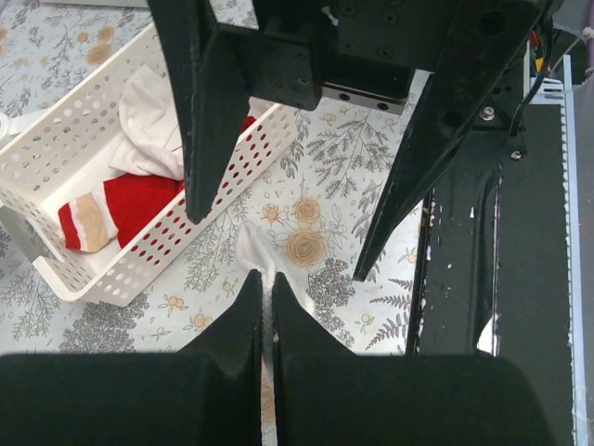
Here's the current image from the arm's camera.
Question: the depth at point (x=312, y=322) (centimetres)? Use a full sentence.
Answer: In camera coordinates, point (x=312, y=322) has a depth of 9.7 cm.

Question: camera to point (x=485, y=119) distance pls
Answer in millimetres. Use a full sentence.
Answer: Seen from the camera, point (x=485, y=119) lies at a depth of 425 mm.

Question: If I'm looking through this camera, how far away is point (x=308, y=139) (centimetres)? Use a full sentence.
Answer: The camera sees point (x=308, y=139) at a depth of 45.9 cm.

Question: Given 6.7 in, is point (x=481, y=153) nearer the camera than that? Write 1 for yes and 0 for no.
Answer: 0

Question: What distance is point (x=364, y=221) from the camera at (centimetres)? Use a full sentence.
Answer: The z-distance from the camera to point (x=364, y=221) is 41.0 cm.

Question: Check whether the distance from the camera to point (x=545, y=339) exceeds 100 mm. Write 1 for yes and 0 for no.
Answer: 1

